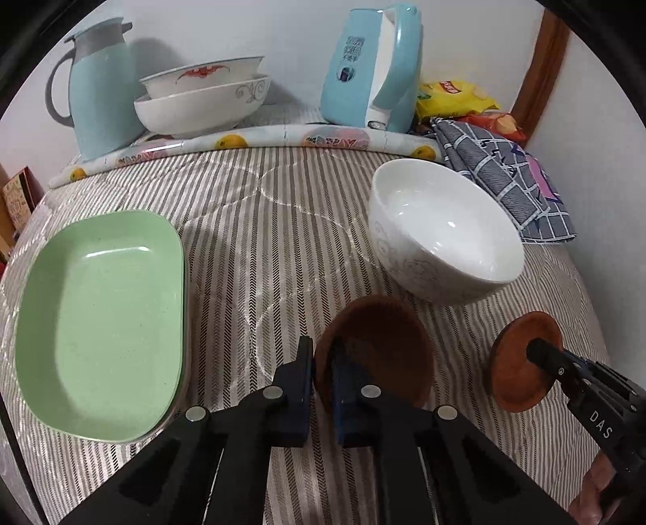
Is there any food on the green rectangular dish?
No, it is empty.
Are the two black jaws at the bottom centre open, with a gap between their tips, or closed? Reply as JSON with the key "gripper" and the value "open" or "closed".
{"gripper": "open"}
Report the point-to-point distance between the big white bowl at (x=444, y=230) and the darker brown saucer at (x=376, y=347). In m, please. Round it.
It's about 0.12 m.
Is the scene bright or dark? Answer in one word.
Bright
